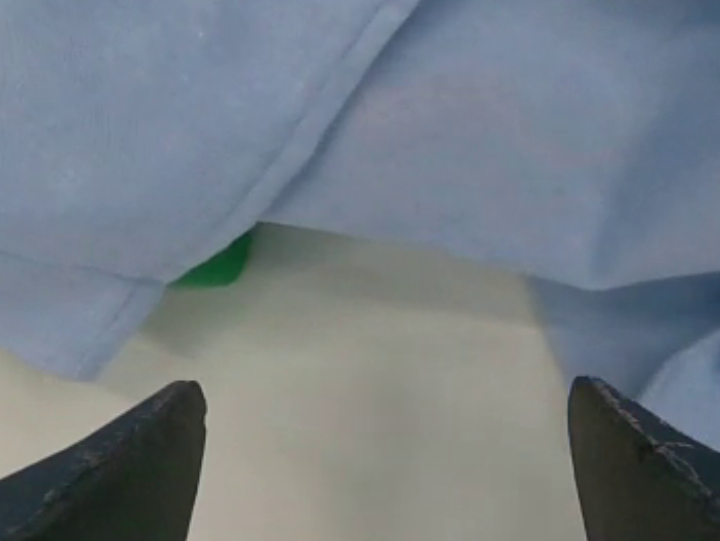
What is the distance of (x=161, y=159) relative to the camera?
0.176m

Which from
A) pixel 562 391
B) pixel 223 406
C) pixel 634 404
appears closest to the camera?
pixel 634 404

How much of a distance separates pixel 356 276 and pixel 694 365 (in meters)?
0.105

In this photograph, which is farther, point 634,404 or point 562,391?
point 562,391

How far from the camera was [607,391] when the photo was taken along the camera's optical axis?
0.129 metres

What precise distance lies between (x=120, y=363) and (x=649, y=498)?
240 mm

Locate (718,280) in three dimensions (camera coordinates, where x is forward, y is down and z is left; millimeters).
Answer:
(187, 2, -87)

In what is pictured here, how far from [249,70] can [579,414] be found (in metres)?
0.095

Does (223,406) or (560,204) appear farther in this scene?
(223,406)

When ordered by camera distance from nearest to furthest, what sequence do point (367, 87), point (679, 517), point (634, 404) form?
point (679, 517), point (634, 404), point (367, 87)

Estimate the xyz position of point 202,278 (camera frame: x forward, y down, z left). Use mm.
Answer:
(271, 3, 53)

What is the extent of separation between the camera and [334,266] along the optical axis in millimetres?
253

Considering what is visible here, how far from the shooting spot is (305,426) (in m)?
0.255

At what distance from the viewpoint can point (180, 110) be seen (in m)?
0.170

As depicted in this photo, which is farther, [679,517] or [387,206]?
[387,206]

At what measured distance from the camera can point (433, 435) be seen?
23.0 cm

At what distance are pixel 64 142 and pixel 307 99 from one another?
0.055m

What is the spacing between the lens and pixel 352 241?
0.822 ft

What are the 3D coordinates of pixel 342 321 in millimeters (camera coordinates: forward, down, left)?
(250, 16, 5)

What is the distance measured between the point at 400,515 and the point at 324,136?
0.395ft

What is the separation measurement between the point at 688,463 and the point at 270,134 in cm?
10.9

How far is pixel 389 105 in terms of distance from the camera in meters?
0.170

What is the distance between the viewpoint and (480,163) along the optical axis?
0.573ft
